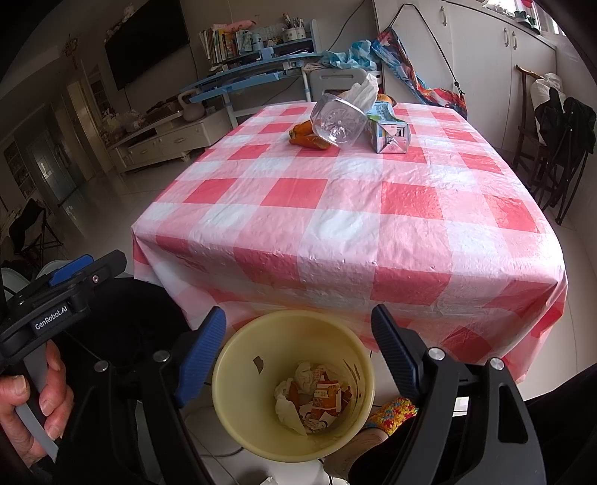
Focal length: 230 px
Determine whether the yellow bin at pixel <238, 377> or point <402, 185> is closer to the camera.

point <402, 185>

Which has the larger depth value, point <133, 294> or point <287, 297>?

point <133, 294>

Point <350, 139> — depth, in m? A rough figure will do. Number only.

0.25

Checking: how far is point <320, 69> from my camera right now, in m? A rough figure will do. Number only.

0.96

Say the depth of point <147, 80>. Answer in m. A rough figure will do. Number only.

1.39

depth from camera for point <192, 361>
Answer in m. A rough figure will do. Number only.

0.07

